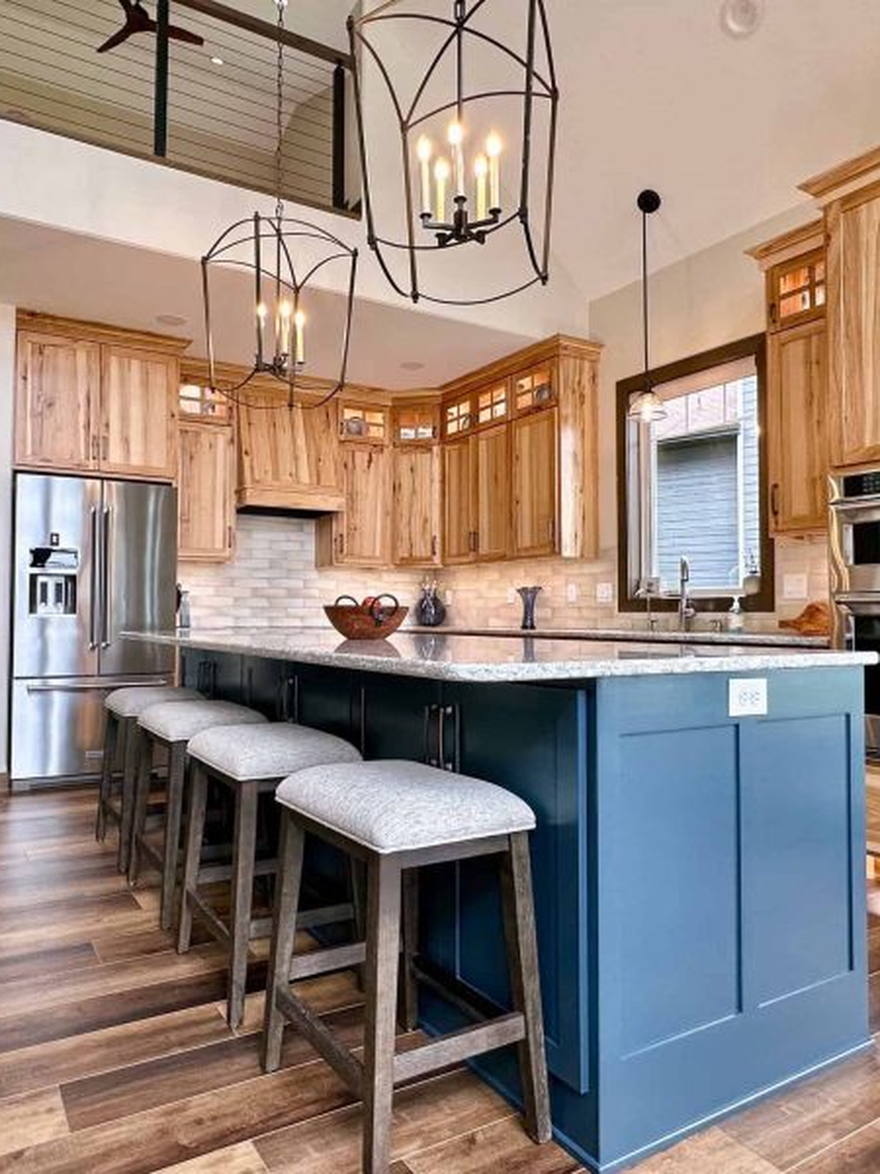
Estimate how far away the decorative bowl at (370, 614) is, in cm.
243.9
